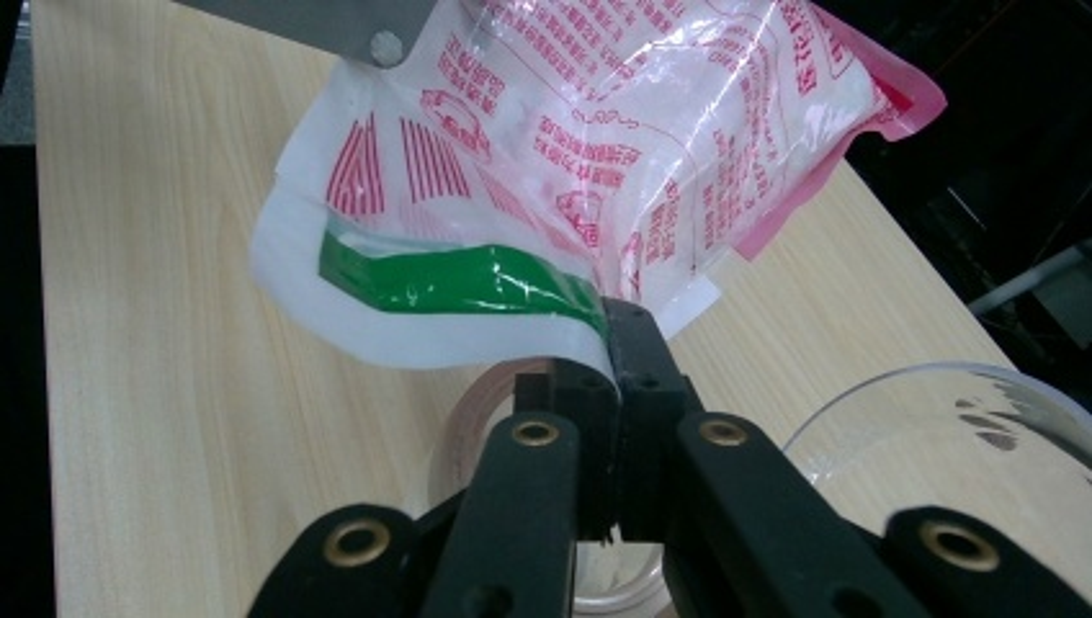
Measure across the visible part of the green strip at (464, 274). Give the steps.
Actual size ≈ 1.1 cm
Opposite edges: (460, 311), (467, 247)
Apparent size = √((467 − 460)² + (311 − 247)²) = 64 px
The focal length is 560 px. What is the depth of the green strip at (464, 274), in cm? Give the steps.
Distance = focal length × actual size ÷ apparent size = 560 × 1.1 ÷ 64 = 9.6 cm
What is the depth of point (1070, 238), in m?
1.431
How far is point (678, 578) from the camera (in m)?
0.074
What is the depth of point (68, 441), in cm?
19.4
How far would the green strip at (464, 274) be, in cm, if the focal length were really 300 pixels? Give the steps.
Distance = focal length × actual size ÷ apparent size = 300 × 1.1 ÷ 64 = 5.2 cm
